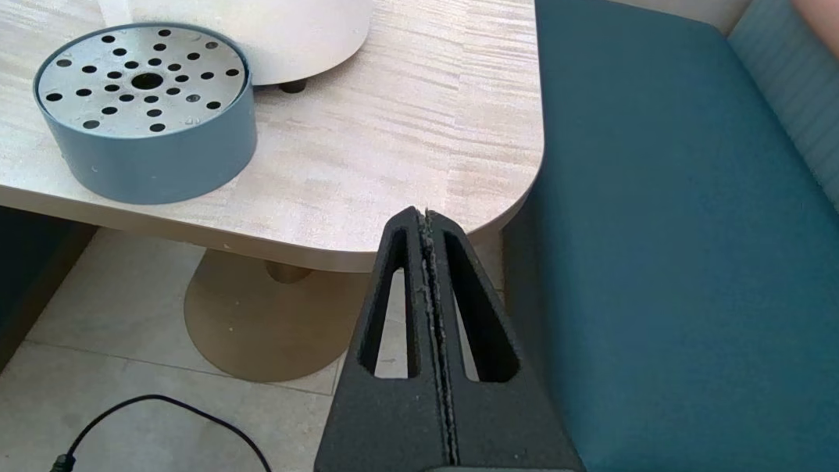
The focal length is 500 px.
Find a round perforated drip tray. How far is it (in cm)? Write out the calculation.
Location: (145, 114)
Edges: (46, 123), (254, 103)
Size in the image = sqrt((254 - 46)**2 + (123 - 103)**2) = 209 px
Physical size ~ 11.3 cm
Distance = focal length * physical size / size in the image = 500 * 11.3 / 209 = 27.0 cm
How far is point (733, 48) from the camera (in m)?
1.139
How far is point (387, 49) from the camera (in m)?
0.432
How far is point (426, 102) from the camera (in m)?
0.392
